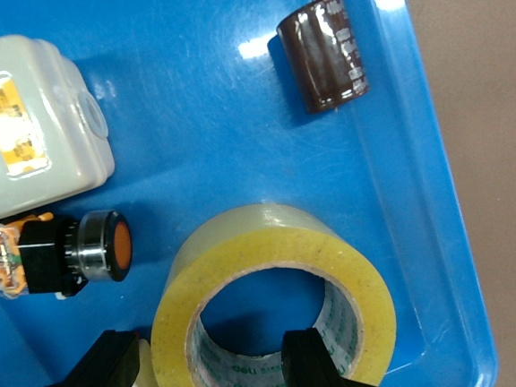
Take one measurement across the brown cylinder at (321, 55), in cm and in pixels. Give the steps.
Real size ~ 2.8 cm
Edges: (291, 66), (355, 43)
Size in pixels = sqrt((355 - 291)**2 + (66 - 43)**2) = 68 px
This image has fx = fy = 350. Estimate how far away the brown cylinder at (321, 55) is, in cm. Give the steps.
Distance from the camera = focal length * real size / size in pixels = 350 * 2.8 / 68 = 14.4 cm
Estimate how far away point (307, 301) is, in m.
0.20
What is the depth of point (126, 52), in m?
0.16
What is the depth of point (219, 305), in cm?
19.9
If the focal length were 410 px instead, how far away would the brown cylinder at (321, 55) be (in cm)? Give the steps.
Distance from the camera = focal length * real size / size in pixels = 410 * 2.8 / 68 = 16.9 cm
